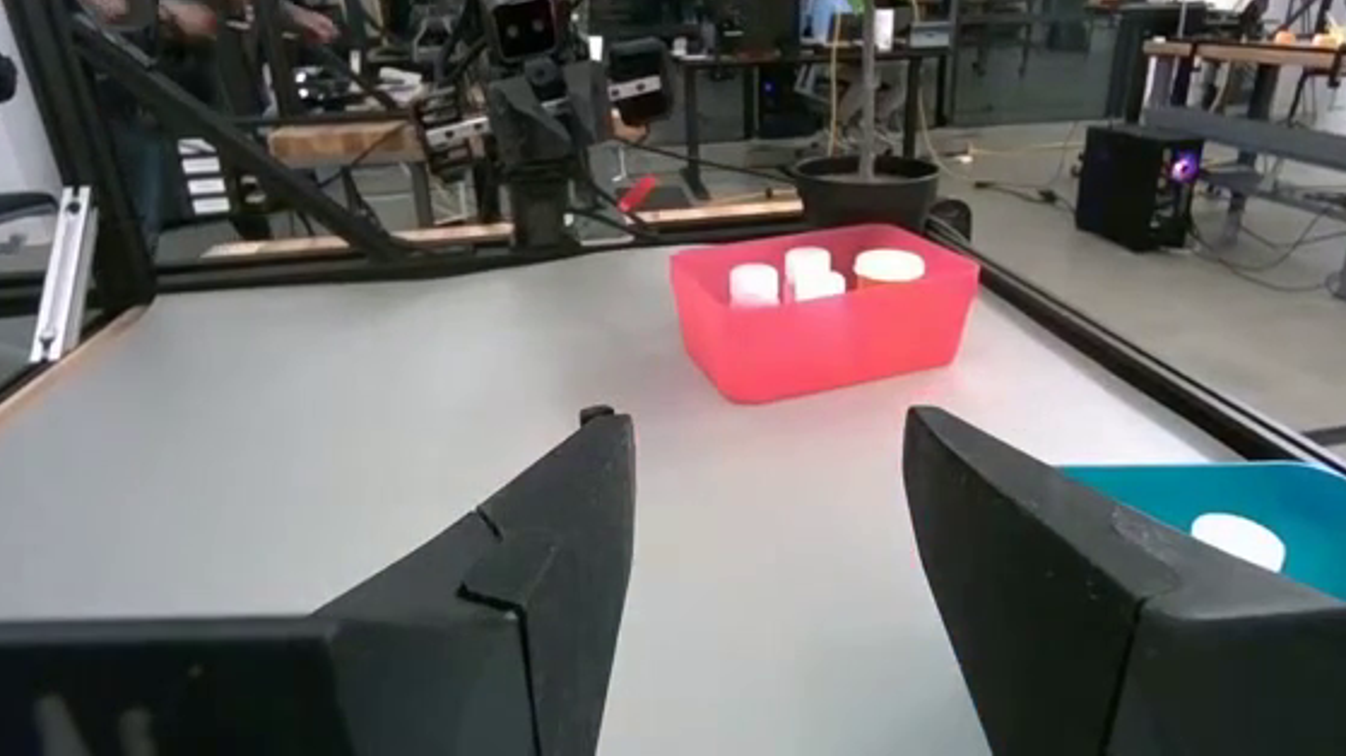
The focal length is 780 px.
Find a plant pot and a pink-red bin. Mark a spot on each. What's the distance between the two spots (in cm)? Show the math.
Plant pot: at (848, 201), depth ~ 59.7 cm
Pink-red bin: at (774, 355), depth ~ 46.4 cm
Gap across the image ~ 13.0 cm
Depth gap = 59.7 - 46.4 = 13.3 cm
Total distance = sqrt(gap across the image**2 + depth gap**2) = sqrt(13.0**2 + 13.3**2) = 18.6 cm
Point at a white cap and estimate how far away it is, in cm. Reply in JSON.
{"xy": [752, 278], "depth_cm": 51.8}
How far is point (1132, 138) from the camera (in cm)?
327.5
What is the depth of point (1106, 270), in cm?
308.5
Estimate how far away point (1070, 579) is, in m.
0.066
